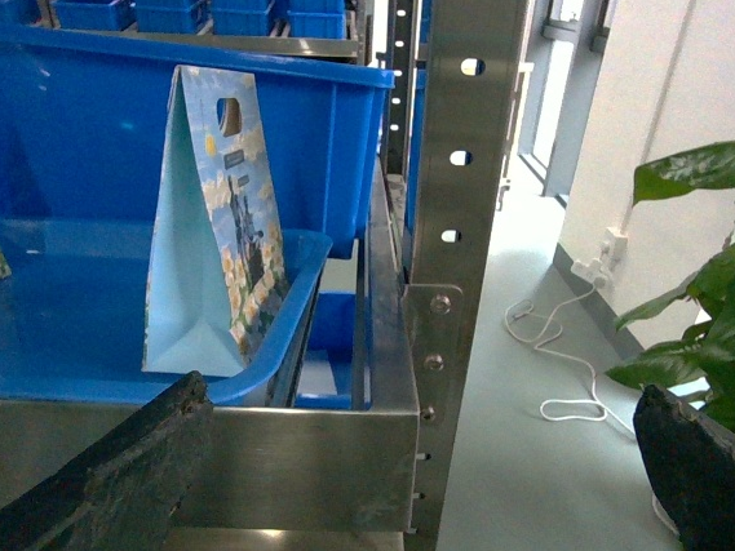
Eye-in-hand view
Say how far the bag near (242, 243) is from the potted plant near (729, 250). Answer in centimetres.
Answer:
91.5
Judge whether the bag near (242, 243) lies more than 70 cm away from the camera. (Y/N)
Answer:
N
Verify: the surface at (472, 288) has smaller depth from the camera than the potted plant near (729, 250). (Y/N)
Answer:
Y
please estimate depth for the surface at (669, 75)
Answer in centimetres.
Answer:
132.6
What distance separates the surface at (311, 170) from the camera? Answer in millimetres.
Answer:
441
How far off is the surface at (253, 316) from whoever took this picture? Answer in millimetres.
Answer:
296
